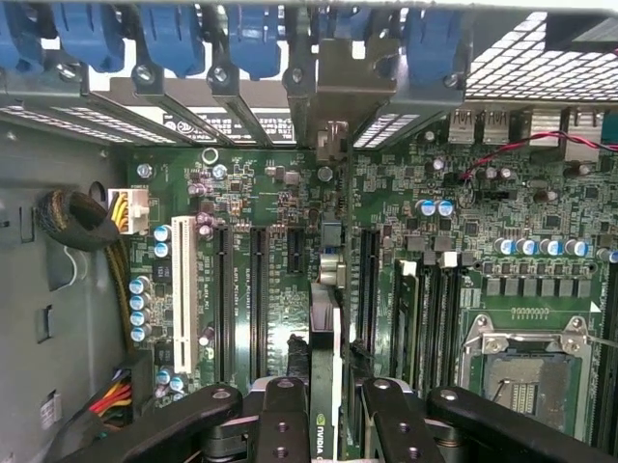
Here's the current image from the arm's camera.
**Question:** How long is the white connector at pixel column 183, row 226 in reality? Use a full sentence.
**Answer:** The overall length of the white connector at pixel column 183, row 226 works out to 8.6 centimetres.

